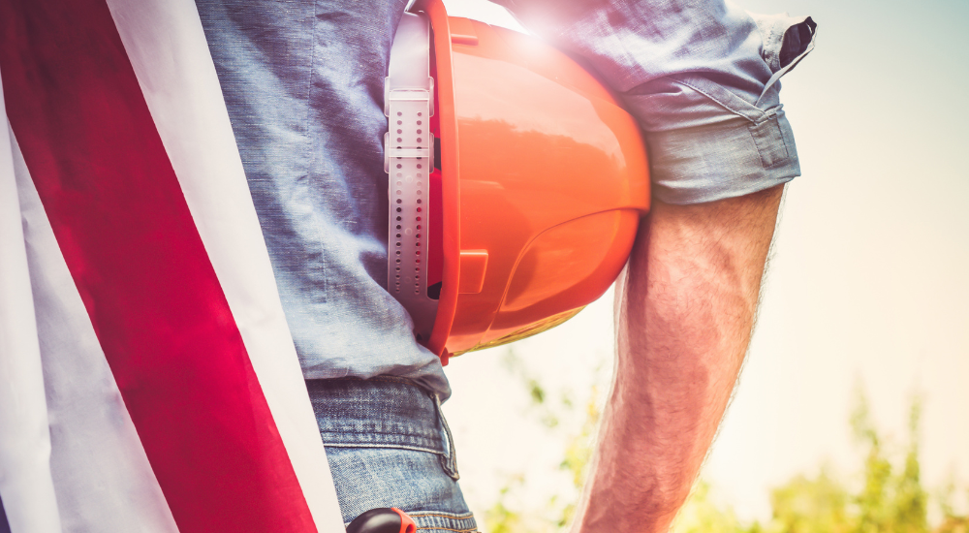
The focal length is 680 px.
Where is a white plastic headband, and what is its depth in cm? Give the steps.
Location: (410, 170)
Endpoints: (407, 13), (419, 338)
Size in pixels = sqrt((419 - 407)**2 + (338 - 13)**2) = 325 px
Real size ~ 18.9 cm
Depth = focal length * real size / size in pixels = 680 * 18.9 / 325 = 39.5 cm
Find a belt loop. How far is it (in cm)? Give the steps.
Location: (449, 445)
Endpoints: (436, 394), (454, 480)
Size in pixels = sqrt((454 - 436)**2 + (480 - 394)**2) = 88 px
Real size ~ 5.5 cm
Depth = focal length * real size / size in pixels = 680 * 5.5 / 88 = 42.5 cm
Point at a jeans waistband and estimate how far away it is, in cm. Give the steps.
Location: (380, 415)
Endpoints: (310, 399), (448, 428)
Size in pixels = sqrt((448 - 310)**2 + (428 - 399)**2) = 141 px
Real size ~ 8.0 cm
Depth = focal length * real size / size in pixels = 680 * 8.0 / 141 = 38.6 cm
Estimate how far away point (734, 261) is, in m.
0.464
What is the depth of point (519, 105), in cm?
40.2
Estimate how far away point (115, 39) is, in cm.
33.0
